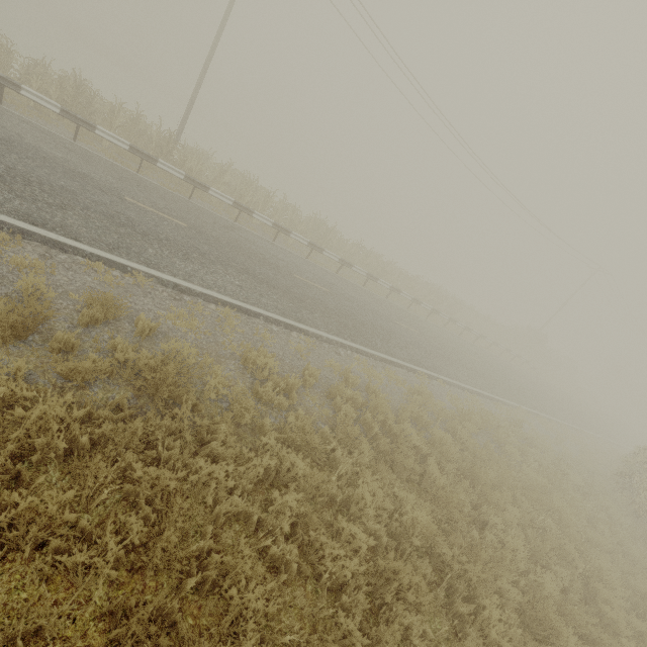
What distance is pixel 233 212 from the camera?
16219mm

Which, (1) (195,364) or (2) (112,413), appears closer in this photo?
(2) (112,413)

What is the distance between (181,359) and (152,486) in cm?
198

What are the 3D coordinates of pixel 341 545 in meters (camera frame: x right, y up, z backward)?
(0.25, -3.13, -4.56)

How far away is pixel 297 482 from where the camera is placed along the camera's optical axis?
474cm

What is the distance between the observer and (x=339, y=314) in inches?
467

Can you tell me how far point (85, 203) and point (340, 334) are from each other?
7.60 m

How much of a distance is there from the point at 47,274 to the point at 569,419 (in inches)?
1076

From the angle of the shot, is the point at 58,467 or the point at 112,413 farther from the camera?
the point at 112,413

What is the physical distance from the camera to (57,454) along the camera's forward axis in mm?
3582

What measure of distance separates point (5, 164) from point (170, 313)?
5293mm

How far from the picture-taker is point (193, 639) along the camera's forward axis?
2.79 meters

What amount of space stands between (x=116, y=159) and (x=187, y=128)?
110 feet

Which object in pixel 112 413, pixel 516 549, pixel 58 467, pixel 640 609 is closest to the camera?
pixel 58 467

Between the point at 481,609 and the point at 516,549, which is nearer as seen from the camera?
the point at 481,609

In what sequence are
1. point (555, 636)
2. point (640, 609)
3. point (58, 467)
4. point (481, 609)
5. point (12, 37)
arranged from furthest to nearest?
point (12, 37), point (640, 609), point (555, 636), point (481, 609), point (58, 467)

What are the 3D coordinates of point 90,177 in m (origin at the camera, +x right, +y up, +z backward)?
(-6.60, 4.14, -9.16)

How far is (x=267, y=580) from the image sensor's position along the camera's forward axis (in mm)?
3363

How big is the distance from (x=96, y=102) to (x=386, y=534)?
18634 millimetres

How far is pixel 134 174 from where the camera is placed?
11.9 meters
